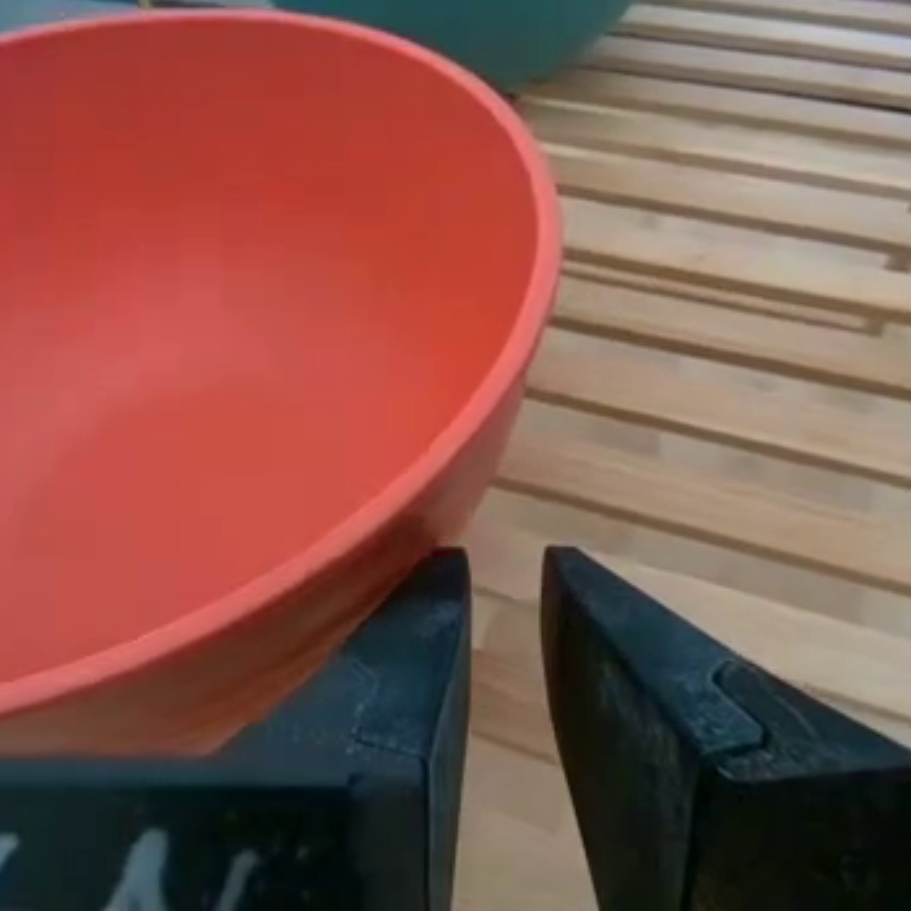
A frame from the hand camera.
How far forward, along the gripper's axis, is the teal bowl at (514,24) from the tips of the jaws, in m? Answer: 0.166 m
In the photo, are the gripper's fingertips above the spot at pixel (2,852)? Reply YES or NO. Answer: YES
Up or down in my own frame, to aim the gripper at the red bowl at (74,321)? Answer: up
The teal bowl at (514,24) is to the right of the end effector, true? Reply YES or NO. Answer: YES
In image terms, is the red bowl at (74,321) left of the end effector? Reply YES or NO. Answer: YES
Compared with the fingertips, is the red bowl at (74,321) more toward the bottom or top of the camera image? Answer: top
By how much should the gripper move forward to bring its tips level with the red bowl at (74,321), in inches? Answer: 3.1 in
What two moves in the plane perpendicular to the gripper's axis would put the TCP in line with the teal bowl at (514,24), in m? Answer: right 0.011 m / up 0.088 m
